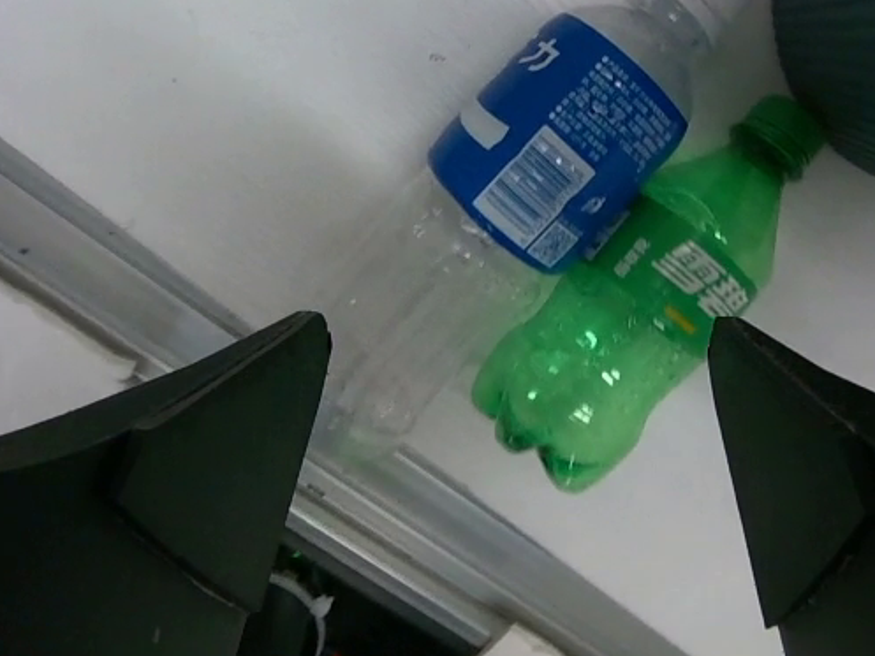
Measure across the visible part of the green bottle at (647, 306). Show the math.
True size ≈ 16.1 cm
Edges: (515, 451), (816, 122)
Apparent size = sqrt((816 - 515)^2 + (451 - 122)^2) = 446 px
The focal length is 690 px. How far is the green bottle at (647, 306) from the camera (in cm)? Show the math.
Depth = focal length * true size / apparent size = 690 * 16.1 / 446 = 24.9 cm
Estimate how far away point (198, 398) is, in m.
0.095
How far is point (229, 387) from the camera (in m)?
0.105
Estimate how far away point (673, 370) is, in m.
0.242
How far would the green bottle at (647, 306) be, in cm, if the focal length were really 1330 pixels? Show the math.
Depth = focal length * true size / apparent size = 1330 * 16.1 / 446 = 48.0 cm
